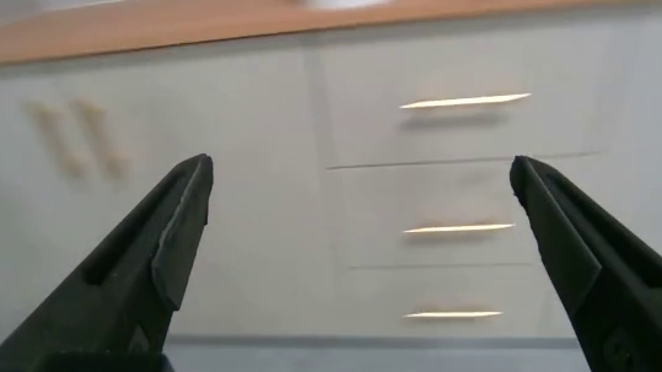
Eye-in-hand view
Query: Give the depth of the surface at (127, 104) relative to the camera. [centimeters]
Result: 63
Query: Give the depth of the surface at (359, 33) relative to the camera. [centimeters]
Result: 54
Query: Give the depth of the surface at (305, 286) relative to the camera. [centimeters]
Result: 85
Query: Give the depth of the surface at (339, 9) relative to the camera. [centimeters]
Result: 51
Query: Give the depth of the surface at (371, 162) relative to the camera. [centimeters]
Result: 66
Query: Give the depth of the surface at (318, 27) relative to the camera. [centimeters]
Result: 53
